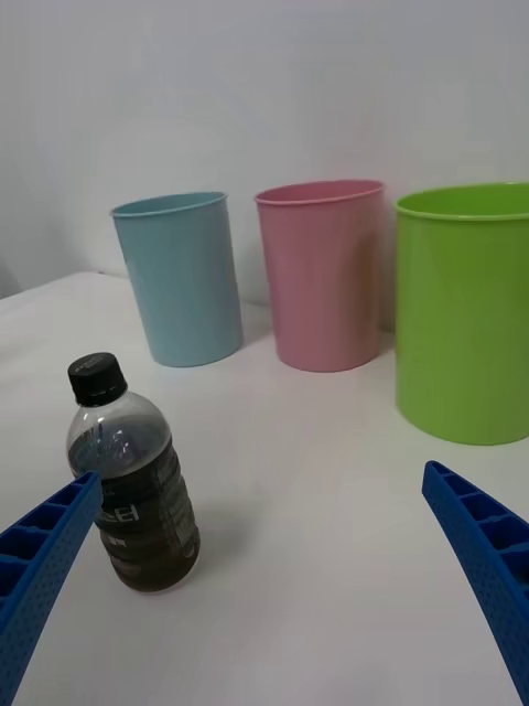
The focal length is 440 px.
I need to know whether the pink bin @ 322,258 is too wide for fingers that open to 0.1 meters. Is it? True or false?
true

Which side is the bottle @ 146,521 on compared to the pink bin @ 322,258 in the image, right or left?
left

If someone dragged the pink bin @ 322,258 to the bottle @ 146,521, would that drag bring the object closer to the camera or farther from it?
closer

